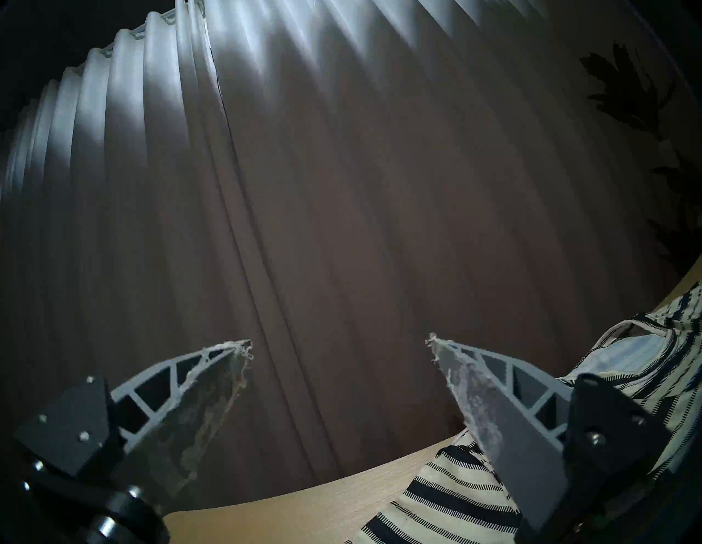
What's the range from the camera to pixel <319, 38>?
1.074 metres, roughly.
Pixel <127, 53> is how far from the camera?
Maybe 1.066 metres.
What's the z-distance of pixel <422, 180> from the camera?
Pixel <422, 180> sits about 0.961 metres away.
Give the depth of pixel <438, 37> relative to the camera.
Roughly 1.055 metres from the viewpoint.
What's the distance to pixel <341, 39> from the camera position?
I'd say 1.071 metres.
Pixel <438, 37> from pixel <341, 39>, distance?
Roughly 0.449 metres.
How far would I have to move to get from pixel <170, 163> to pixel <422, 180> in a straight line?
0.963 metres
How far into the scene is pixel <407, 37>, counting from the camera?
Somewhere near 1.068 metres.
